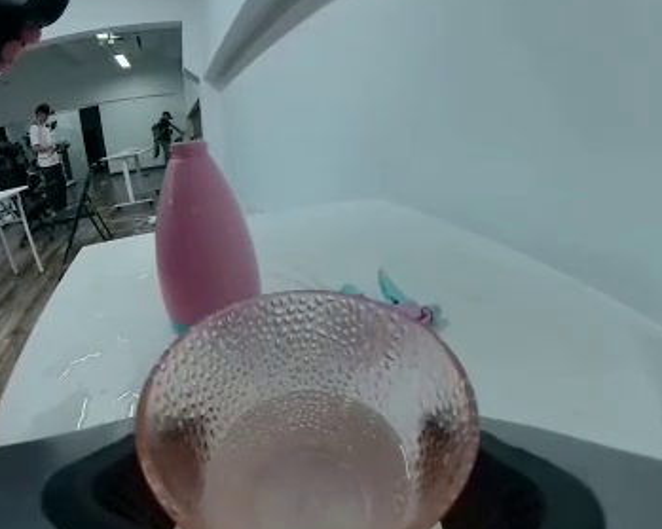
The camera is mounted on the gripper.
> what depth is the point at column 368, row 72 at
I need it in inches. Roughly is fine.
27 inches.
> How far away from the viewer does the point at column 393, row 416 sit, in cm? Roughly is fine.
10 centimeters.
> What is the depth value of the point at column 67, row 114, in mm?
3291 millimeters.
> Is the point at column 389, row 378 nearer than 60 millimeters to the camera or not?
No.
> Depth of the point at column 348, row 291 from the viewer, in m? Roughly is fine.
0.30 meters.
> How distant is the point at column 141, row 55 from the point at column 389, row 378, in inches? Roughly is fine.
226 inches.
